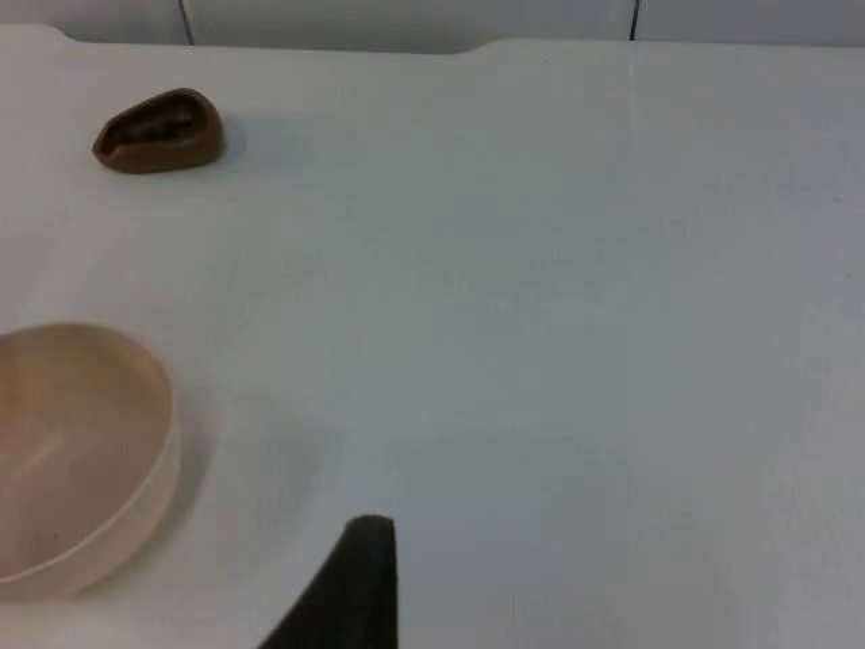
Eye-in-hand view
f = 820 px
### with the cup as reference, is the bowl at 76,453 up or down in the image
down

### Is the cup skinnier than 2.9 in?
yes

### Identify the direction, left or right, in which the cup must move to be horizontally centred in the picture.
right

### Move the bowl at 76,453, not the camera: which way, horizontally, gets it centred in the image?
right

